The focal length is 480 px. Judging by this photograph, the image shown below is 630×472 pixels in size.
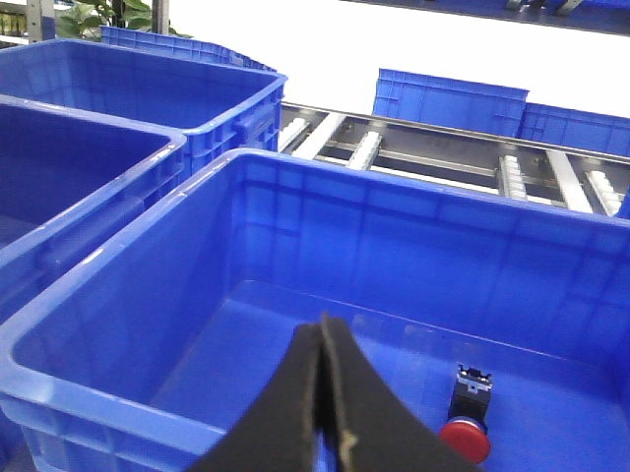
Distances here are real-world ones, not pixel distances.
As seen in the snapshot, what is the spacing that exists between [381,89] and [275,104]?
50.0 centimetres

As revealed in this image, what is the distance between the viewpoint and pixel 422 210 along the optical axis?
435 millimetres

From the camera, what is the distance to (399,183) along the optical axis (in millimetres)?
432

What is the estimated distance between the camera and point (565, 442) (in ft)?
1.27

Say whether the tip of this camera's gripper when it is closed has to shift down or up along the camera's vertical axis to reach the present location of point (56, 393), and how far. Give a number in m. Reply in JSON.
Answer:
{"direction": "down", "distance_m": 0.042}

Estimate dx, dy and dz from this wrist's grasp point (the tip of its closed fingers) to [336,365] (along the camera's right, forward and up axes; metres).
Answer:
(0.003, -0.027, 0.006)

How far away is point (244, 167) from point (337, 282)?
15.0 centimetres

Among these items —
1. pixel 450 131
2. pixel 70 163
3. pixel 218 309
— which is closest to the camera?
pixel 218 309

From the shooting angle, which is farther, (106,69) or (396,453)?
(106,69)

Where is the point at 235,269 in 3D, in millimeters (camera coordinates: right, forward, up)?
(-88, 509, -47)

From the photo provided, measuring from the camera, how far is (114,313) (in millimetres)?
313

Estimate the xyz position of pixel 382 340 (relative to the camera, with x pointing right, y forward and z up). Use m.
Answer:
(0.062, 0.468, -0.112)

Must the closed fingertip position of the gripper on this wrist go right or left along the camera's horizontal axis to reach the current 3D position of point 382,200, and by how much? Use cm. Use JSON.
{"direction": "right", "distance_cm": 5.8}

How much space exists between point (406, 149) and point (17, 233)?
2.188 feet

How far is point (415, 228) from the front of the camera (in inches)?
17.52

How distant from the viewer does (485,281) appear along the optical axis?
0.45 metres

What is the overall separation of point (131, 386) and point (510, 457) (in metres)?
0.29

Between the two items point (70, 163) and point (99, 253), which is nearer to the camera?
point (99, 253)

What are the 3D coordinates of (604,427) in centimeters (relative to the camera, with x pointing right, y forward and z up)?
(23.7, 40.2, -16.7)

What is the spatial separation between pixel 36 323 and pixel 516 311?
390 mm

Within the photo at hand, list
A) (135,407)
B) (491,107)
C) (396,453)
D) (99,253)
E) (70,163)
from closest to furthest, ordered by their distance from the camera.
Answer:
(396,453), (135,407), (99,253), (70,163), (491,107)

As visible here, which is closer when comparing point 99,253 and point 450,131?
point 99,253

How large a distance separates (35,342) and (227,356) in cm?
20.7

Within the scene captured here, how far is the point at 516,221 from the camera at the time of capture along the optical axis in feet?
1.36

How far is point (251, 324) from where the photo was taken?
18.60 inches

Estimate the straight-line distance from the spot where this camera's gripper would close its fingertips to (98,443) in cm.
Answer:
16.3

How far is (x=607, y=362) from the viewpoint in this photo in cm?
45.0
